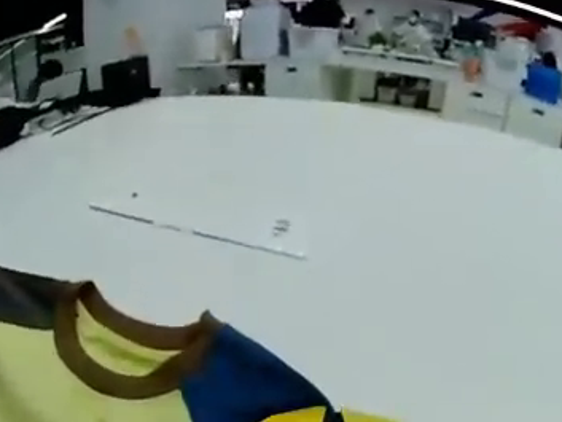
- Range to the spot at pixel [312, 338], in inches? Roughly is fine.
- 8 inches
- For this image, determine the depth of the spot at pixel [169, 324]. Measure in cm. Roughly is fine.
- 22 centimetres
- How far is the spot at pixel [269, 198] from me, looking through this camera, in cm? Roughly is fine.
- 37 centimetres
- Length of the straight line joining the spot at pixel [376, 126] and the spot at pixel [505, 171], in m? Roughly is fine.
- 0.26 metres
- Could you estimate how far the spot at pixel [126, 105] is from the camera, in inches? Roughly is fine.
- 40 inches
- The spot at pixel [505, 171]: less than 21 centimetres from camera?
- Nope
